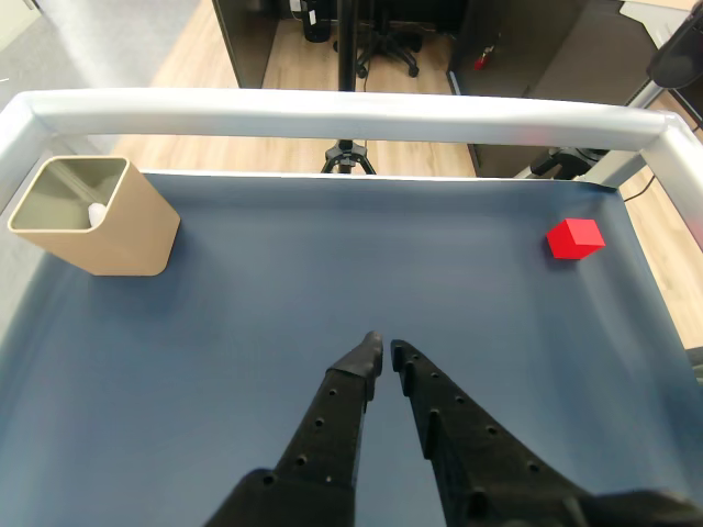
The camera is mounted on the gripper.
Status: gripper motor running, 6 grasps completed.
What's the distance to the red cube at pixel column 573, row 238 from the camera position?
12.4 inches.

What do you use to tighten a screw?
A screwdriver

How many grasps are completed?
The status reports 6 completed grasps.

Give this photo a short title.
Robot gripper over a blue work surface

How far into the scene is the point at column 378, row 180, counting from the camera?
14.7 inches.

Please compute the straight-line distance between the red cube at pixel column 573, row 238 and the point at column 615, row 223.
4.2 inches.

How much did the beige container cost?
The photo doesn't show what the container cost.

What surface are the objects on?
A blue mat with a padded white rail

